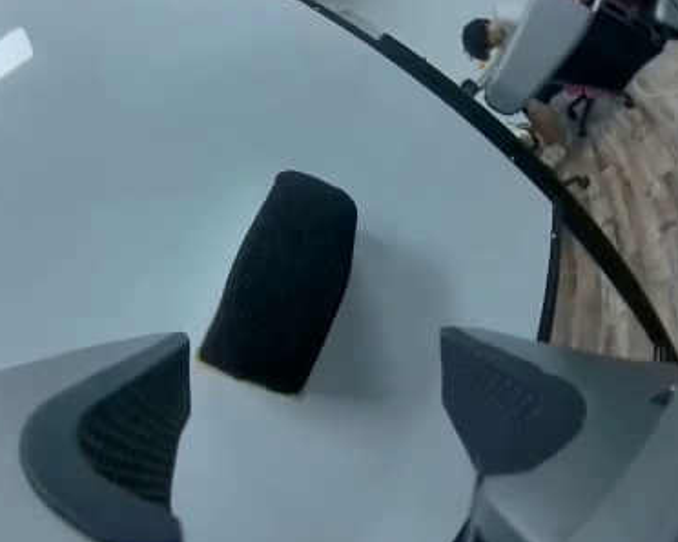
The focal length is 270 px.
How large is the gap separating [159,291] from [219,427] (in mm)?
77

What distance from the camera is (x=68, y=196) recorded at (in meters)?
0.12

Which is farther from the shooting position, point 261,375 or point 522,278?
point 522,278

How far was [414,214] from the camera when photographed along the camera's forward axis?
0.684 feet

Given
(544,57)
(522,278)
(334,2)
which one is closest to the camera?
(544,57)

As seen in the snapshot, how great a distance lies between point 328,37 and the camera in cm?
23.3

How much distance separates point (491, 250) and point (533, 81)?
0.497 ft

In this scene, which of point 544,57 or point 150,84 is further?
point 150,84

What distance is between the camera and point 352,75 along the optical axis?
22.7cm

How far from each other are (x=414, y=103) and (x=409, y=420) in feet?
0.93

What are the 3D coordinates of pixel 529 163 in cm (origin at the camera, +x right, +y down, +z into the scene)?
(24.5, -12.3, 29.3)

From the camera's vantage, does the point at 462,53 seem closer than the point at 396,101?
No

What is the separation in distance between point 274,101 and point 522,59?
17.5 cm

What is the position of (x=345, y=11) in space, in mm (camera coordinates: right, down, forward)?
(115, -2826, 2182)

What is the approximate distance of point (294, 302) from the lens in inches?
4.96

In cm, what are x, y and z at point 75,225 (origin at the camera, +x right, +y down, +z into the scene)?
(-14.9, -1.7, 11.8)

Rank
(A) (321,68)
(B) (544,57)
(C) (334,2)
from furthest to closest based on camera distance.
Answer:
(C) (334,2) > (A) (321,68) > (B) (544,57)

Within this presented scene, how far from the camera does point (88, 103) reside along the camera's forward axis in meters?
0.13

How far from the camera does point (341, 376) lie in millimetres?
161

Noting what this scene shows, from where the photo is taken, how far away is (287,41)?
0.684ft

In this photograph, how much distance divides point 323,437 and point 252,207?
0.457 ft

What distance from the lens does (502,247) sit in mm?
240

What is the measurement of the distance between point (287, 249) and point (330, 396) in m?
0.09
